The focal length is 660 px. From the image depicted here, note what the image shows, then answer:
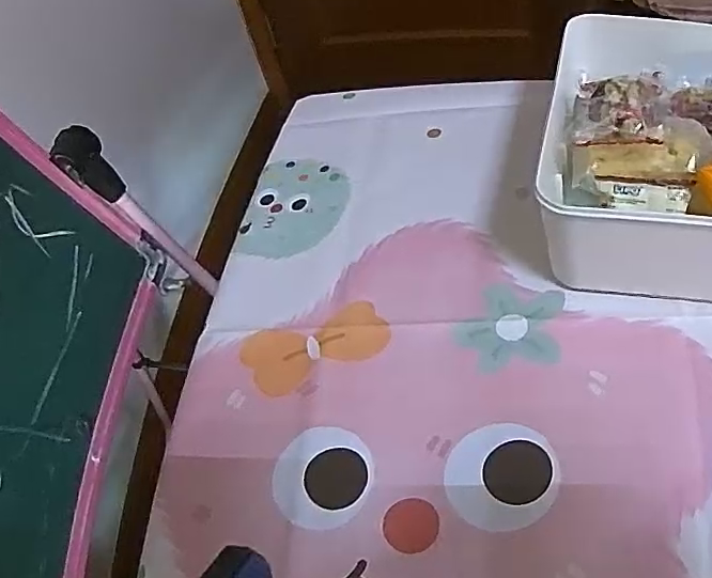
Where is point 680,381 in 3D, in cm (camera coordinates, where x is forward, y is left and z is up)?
(37.0, -20.0, -5.6)

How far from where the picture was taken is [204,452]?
0.438m

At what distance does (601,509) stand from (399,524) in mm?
118

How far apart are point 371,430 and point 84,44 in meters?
0.992

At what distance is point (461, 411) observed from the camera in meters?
0.402

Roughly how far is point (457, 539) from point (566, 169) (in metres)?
0.271

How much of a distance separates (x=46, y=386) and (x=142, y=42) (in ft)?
2.861

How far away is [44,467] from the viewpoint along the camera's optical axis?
582 millimetres

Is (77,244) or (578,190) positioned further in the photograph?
(77,244)

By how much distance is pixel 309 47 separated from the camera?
1.696 metres

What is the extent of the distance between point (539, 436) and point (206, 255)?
47.32 inches

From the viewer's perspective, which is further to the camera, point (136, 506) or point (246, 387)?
point (136, 506)

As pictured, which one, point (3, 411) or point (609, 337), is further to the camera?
point (3, 411)

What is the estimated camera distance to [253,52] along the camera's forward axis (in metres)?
1.712

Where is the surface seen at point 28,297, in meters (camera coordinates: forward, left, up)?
(0.615, 0.339, 0.002)

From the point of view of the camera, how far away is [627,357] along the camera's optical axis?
1.287 ft

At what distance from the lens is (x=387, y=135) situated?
23.38 inches

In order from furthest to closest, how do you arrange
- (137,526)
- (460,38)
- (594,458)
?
(460,38), (137,526), (594,458)

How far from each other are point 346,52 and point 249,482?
57.77 inches

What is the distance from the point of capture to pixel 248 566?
0.104 metres

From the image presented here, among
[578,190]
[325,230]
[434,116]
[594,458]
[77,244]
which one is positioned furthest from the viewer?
[77,244]

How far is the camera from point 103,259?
70.7cm

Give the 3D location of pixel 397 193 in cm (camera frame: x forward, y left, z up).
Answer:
(54.0, -3.2, 7.8)
